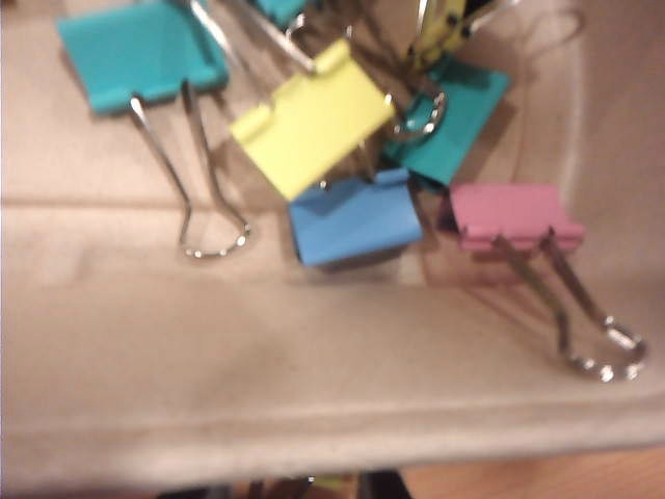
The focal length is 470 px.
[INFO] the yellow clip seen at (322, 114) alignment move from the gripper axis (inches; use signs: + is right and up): [0.2, 2.4]
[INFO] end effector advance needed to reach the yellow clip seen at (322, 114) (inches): 0.8
